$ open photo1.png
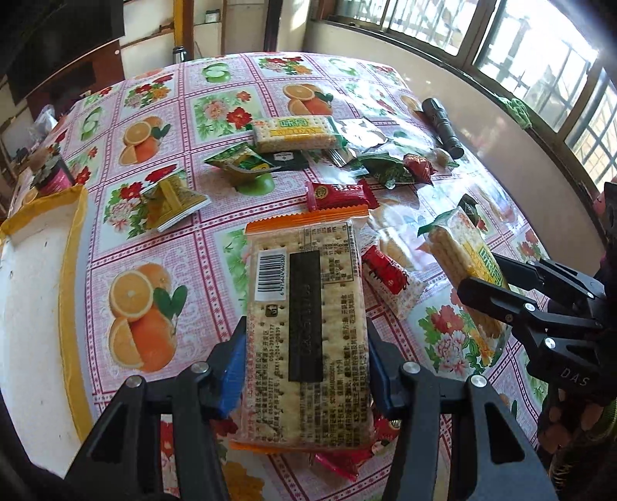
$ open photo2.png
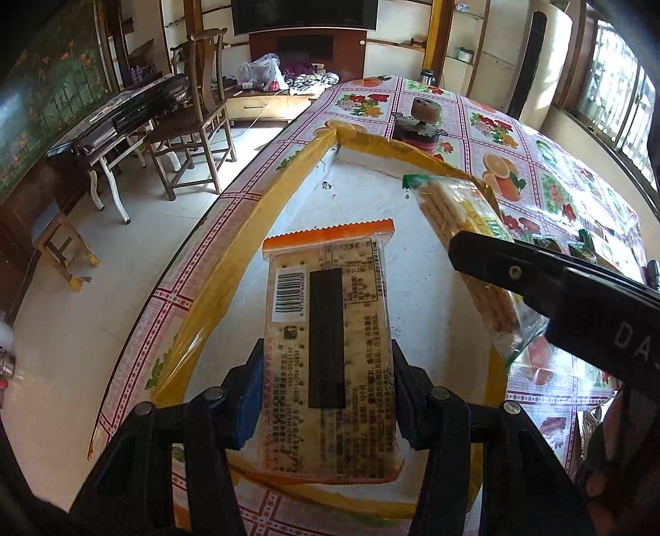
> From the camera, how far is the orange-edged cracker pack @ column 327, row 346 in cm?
9.8 cm
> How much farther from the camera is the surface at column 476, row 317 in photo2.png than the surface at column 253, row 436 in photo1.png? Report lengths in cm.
9.6 cm
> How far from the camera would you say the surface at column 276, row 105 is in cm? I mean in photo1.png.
28.1 cm
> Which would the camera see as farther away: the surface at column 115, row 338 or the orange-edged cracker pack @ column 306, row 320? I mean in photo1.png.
The surface at column 115, row 338
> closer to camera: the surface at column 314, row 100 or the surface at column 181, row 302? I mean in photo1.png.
The surface at column 181, row 302
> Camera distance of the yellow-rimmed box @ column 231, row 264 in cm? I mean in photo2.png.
14.6 cm
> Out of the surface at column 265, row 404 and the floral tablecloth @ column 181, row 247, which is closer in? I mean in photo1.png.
The surface at column 265, row 404
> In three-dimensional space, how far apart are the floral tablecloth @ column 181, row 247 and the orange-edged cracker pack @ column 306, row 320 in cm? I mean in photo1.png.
13.8 cm
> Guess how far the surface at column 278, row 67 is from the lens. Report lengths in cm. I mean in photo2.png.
146.3 cm
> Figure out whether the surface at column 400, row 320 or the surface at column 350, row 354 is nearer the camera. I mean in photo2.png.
The surface at column 350, row 354
